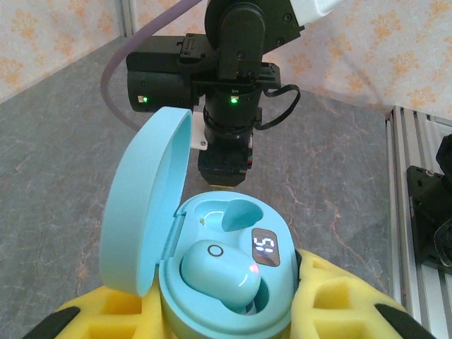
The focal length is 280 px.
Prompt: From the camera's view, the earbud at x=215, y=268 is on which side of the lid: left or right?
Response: Right.

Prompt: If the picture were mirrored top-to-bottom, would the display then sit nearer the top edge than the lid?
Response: Yes.

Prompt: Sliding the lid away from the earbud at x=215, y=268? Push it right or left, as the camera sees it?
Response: Left.

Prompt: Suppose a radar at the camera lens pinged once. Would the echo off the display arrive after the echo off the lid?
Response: Yes.

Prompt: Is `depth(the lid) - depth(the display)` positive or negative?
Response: Negative.

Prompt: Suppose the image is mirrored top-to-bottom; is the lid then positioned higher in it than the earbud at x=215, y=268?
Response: No.

